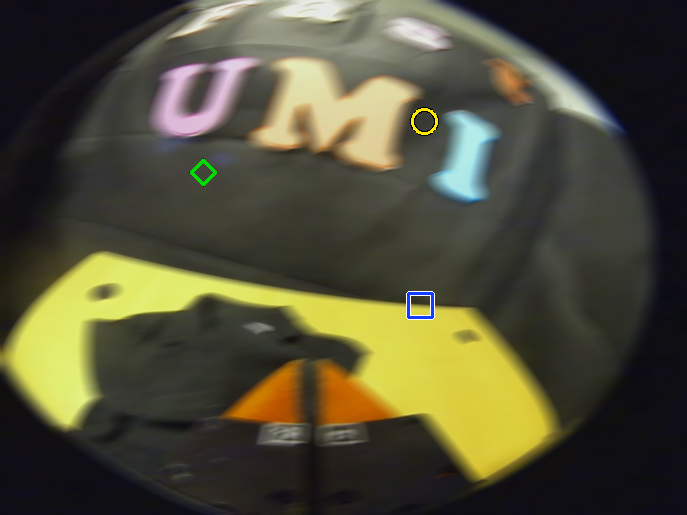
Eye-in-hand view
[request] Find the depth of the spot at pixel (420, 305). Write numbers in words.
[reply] six hundred thirty-nine millimetres
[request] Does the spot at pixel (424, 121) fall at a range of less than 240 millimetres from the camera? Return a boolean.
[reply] false
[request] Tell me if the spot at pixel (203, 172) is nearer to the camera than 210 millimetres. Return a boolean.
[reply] false
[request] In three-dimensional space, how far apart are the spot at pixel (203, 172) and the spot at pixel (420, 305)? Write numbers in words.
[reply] seven hundred twenty-nine millimetres
